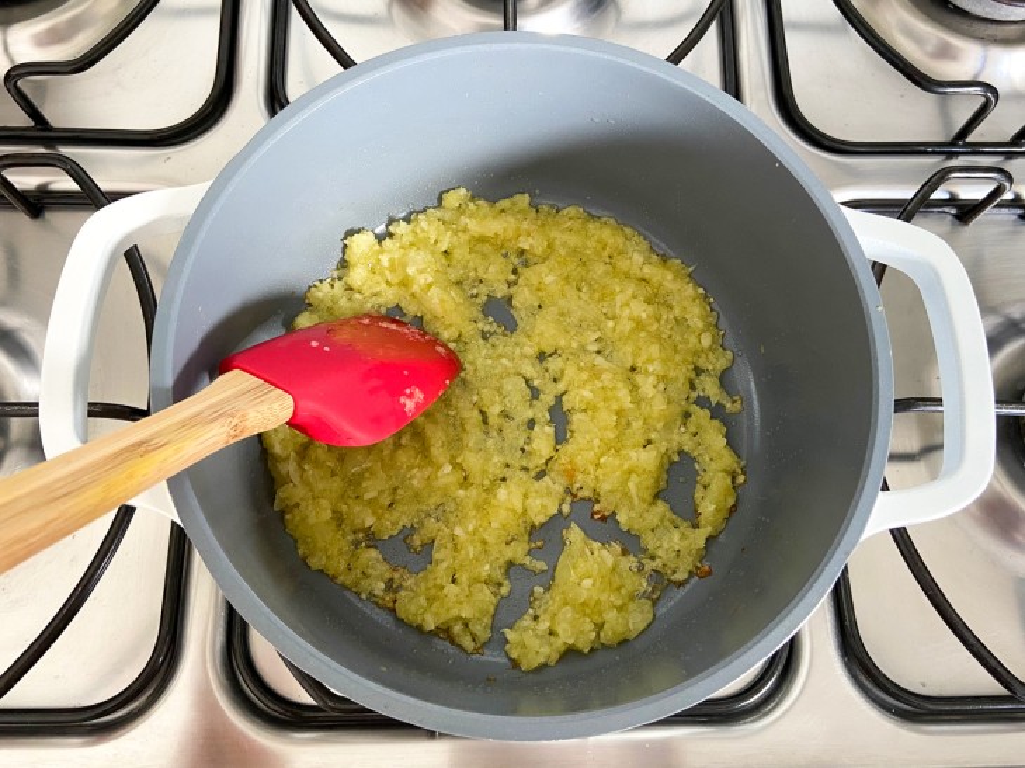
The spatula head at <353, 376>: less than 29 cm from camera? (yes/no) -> no
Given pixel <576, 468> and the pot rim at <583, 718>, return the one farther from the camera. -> pixel <576, 468>
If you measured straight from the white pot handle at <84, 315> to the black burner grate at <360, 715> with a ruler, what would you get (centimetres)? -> roughly 16.7 cm
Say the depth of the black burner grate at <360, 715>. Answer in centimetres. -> roughly 44.1 cm
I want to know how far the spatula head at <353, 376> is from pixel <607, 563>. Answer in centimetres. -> roughly 12.4 cm
